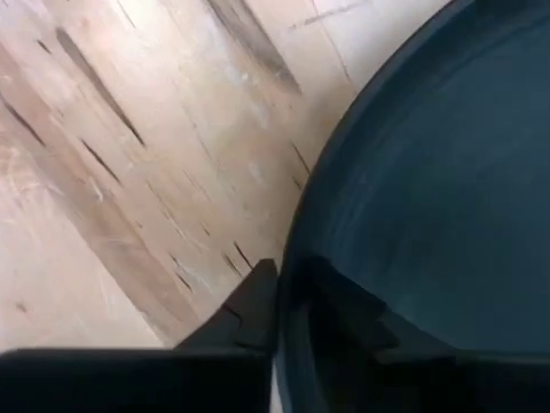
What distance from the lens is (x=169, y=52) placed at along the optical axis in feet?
0.326

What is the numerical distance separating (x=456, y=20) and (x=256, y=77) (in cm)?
5.3

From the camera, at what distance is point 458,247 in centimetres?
11.3

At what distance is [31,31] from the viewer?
0.096 meters

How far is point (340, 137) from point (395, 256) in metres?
0.040

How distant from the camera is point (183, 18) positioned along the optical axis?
9.7 cm

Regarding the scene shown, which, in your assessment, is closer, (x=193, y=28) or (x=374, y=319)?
(x=374, y=319)

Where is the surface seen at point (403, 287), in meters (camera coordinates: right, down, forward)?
(0.039, 0.025, 0.114)

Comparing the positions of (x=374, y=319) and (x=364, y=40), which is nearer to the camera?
(x=374, y=319)

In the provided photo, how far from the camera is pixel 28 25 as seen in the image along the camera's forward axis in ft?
0.312

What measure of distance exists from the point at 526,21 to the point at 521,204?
50 mm

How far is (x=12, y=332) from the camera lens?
12.0 centimetres

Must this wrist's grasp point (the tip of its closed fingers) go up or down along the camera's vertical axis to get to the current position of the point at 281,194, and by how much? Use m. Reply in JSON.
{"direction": "up", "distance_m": 0.023}

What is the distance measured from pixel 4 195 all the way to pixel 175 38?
0.232ft

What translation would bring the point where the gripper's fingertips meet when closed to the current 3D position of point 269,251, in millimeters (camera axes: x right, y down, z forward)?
(-7, -5, 8)

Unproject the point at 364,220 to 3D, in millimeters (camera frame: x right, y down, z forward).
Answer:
(26, 4, 108)

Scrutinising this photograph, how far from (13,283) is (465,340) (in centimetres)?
14.8

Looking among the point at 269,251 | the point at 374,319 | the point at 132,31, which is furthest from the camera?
the point at 269,251

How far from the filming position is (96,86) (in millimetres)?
102

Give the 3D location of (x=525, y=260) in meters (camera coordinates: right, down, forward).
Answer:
(0.077, 0.017, 0.117)

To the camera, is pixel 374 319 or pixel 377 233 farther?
pixel 377 233

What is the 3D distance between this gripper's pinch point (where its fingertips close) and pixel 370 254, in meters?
0.023

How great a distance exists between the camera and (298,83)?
0.345 ft

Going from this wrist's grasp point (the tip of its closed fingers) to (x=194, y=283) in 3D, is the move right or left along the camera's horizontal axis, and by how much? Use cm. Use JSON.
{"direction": "left", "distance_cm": 3.2}

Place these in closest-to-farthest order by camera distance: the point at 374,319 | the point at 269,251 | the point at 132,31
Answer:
the point at 374,319, the point at 132,31, the point at 269,251

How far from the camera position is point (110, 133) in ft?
0.349
